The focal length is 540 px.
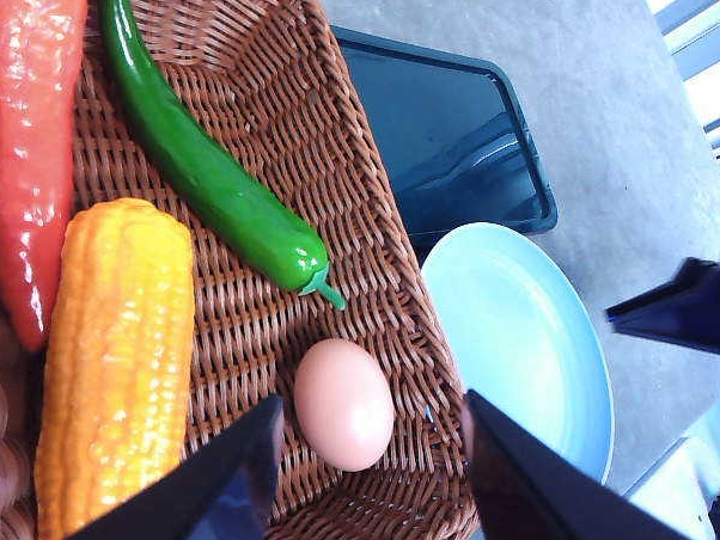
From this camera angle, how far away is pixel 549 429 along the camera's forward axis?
39.0 cm

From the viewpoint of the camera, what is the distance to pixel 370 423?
238 mm

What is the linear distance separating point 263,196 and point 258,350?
73 mm

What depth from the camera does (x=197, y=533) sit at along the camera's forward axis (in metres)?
0.077

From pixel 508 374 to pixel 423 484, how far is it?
15.1 cm

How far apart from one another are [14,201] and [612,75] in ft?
2.353

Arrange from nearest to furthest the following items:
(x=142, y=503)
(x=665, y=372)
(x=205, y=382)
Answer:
(x=142, y=503) < (x=205, y=382) < (x=665, y=372)

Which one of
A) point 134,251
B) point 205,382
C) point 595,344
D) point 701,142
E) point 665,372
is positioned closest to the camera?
point 134,251

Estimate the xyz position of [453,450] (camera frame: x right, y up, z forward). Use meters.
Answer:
(0.044, -0.085, 0.253)

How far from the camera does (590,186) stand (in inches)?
21.97

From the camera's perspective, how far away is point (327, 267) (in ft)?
0.854

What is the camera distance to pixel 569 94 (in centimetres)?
60.3

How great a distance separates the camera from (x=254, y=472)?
0.329ft

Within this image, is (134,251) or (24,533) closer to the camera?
(24,533)

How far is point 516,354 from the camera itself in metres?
0.394

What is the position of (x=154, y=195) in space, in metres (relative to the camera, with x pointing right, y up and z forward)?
(-0.095, 0.035, 0.257)

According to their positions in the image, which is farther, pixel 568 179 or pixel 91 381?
pixel 568 179

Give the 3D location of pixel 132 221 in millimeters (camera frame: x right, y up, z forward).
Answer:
(-80, 17, 195)

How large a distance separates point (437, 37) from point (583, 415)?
333 mm

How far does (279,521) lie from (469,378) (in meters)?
0.160

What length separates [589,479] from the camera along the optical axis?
85 mm

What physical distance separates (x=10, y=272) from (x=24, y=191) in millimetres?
29
